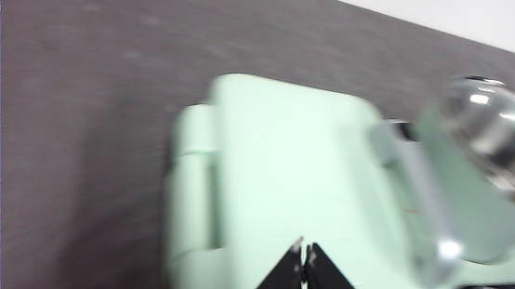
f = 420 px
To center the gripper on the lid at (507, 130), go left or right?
right
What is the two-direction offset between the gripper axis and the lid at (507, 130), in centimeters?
17.0 cm right / 3.4 cm down
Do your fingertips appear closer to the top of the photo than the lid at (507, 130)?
no
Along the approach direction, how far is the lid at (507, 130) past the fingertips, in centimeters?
23.8 cm
